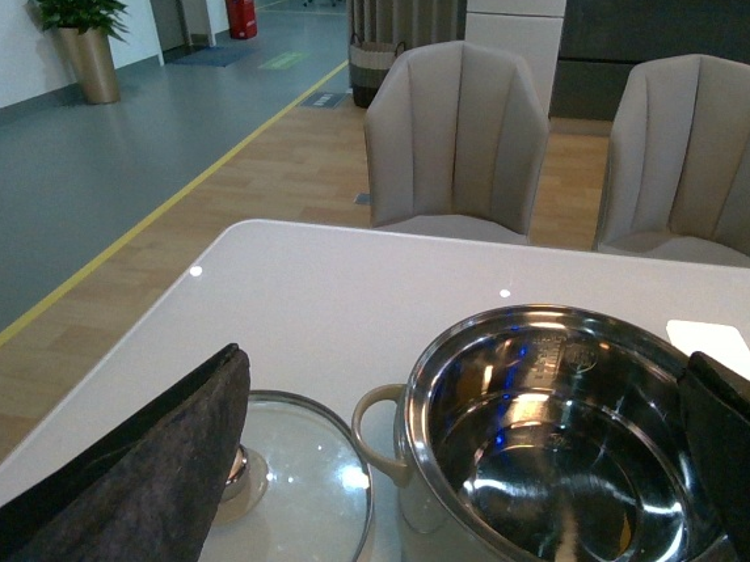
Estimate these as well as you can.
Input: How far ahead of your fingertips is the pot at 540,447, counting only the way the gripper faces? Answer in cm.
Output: 22.4
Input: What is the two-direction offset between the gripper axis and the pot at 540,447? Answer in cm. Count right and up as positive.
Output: 10.0, -29.2
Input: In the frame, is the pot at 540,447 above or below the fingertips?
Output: below
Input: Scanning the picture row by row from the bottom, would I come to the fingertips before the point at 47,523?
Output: no
